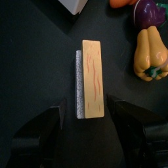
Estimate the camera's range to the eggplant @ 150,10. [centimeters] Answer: 15.7 cm
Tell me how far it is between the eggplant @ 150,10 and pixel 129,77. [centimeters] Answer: 8.4 cm
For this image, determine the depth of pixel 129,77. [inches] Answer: 7.1 in
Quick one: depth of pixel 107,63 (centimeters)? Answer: 17.5 cm
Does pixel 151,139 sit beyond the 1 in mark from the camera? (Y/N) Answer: Y
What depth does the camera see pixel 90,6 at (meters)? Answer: 0.179 m
